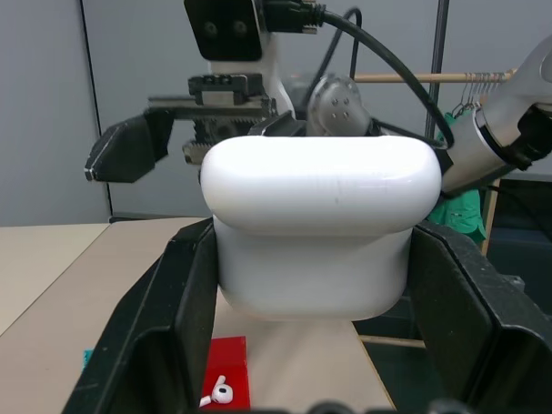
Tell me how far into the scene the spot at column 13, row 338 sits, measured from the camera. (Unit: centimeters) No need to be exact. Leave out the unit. 39
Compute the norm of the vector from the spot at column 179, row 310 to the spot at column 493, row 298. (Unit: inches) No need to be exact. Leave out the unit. 2
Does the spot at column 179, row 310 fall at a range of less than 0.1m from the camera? Yes
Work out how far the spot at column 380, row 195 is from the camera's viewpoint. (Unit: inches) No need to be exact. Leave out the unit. 3
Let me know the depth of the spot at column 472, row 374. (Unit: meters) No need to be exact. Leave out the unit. 0.06
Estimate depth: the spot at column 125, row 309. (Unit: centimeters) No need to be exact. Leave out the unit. 6
